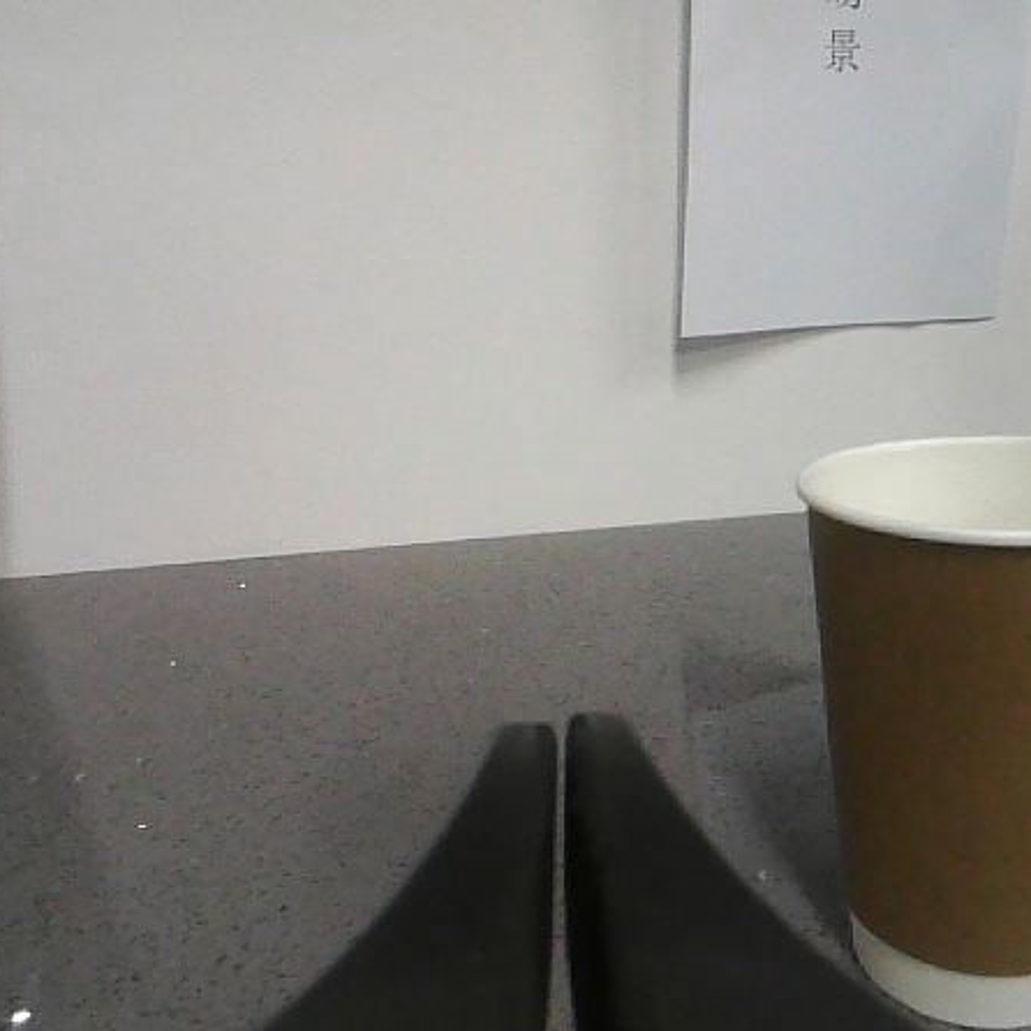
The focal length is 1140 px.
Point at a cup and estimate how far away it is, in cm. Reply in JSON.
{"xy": [990, 567], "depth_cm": 24.0}
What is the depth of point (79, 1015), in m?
0.288
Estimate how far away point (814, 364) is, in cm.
68.7
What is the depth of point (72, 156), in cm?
59.6
